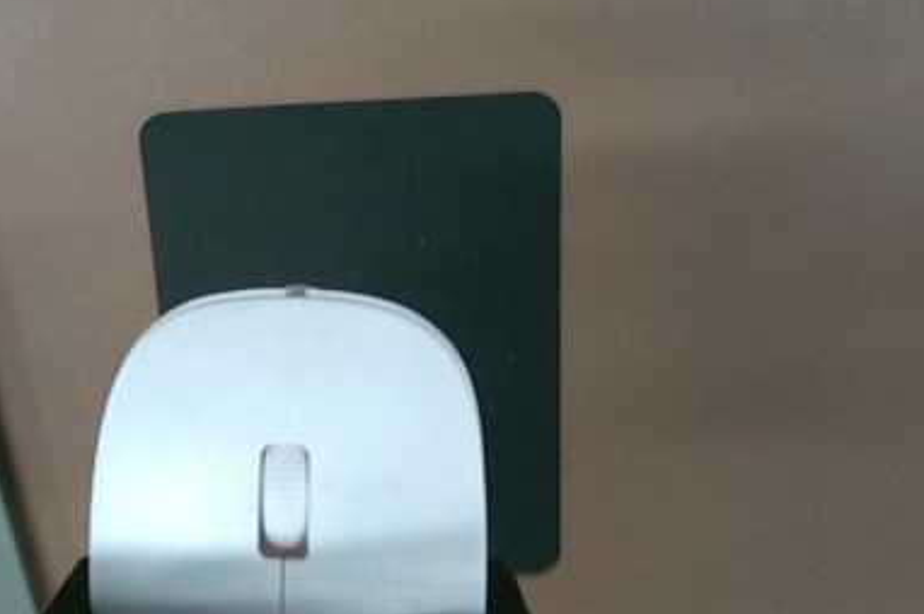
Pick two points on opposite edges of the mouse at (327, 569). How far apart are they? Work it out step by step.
Real size ≈ 5.6 cm
Opposite edges: (90, 569), (484, 569)
Size in pixels = 484 - 90 = 394 px
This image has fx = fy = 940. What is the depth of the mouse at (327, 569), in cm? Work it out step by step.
Depth = focal length · real size / size in pixels = 940 · 5.6 / 394 = 13.4 cm
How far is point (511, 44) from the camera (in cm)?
35.4
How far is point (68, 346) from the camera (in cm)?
39.3
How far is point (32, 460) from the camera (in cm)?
40.8
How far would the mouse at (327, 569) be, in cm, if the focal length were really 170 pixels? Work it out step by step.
Depth = focal length · real size / size in pixels = 170 · 5.6 / 394 = 2.4 cm
